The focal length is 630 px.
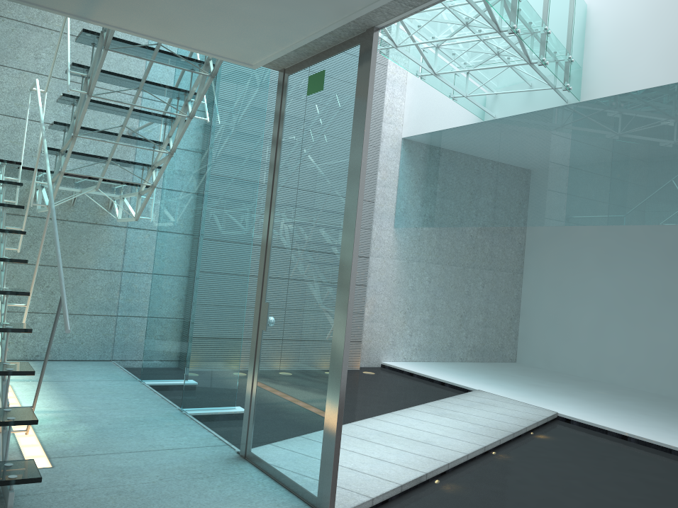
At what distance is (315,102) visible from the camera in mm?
2998

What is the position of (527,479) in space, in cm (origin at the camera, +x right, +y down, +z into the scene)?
(105, 126, 358)

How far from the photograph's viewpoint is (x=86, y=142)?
5.48 meters

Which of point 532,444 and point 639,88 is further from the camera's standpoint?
point 639,88

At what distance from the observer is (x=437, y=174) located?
22.5 feet

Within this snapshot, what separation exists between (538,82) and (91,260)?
437cm

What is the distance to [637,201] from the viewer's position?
16.1ft

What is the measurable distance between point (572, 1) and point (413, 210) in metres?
2.79

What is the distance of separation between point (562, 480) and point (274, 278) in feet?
6.61

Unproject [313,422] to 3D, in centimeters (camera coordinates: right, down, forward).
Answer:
(-11, 73, 274)

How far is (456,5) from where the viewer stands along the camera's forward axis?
4.30m

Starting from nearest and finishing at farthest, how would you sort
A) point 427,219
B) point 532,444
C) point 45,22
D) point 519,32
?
point 519,32, point 532,444, point 45,22, point 427,219

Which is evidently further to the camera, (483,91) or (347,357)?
(483,91)

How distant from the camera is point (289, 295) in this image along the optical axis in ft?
9.96

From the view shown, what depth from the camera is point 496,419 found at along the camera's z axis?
4787 mm

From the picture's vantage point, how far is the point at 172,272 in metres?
4.51

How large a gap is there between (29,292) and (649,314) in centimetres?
642

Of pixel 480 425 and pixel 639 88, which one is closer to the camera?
pixel 480 425

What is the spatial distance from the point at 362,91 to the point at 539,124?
358cm

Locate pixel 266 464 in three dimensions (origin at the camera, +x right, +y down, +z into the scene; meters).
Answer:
(-0.35, 1.01, 3.06)

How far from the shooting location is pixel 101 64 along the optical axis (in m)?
3.50

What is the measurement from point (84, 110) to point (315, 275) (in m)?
1.96

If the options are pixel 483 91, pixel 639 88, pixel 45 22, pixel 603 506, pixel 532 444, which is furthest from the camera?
pixel 483 91
